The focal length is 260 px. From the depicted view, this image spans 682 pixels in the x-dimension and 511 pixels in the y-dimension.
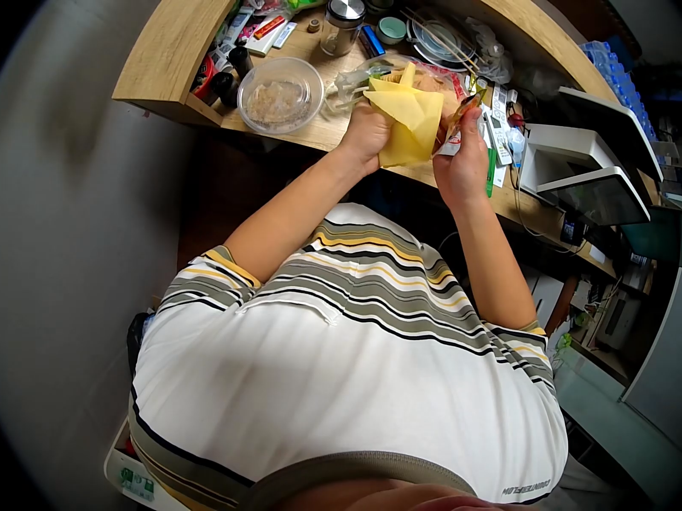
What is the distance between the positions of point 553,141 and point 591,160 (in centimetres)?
12.8

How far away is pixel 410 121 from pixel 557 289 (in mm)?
1566

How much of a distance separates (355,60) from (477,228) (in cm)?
48.4

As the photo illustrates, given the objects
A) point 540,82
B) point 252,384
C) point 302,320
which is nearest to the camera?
point 252,384

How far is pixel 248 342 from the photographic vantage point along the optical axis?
190mm

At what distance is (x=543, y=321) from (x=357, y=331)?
1.555 meters

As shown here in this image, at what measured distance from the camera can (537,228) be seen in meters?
0.673

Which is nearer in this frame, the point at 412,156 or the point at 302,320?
the point at 302,320

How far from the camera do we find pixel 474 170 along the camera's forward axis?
25.3cm

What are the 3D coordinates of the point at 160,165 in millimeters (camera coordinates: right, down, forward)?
(-967, -463, 1087)

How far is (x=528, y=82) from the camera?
469mm

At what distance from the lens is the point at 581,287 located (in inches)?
40.89

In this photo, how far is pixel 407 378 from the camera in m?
0.176

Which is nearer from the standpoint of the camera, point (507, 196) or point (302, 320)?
point (302, 320)

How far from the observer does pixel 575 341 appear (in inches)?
45.98

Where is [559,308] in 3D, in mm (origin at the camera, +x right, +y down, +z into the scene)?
(1308, 335, 1147)

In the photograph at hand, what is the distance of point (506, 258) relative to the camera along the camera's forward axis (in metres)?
0.305

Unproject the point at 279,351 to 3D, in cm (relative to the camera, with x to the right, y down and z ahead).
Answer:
(-4.7, 7.2, 18.4)

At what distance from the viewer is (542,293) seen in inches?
49.36

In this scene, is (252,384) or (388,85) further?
(388,85)

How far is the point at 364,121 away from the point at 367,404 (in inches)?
11.38

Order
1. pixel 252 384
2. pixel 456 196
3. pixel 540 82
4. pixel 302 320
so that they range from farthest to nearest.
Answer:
pixel 540 82, pixel 456 196, pixel 302 320, pixel 252 384

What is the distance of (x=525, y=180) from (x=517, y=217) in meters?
0.118
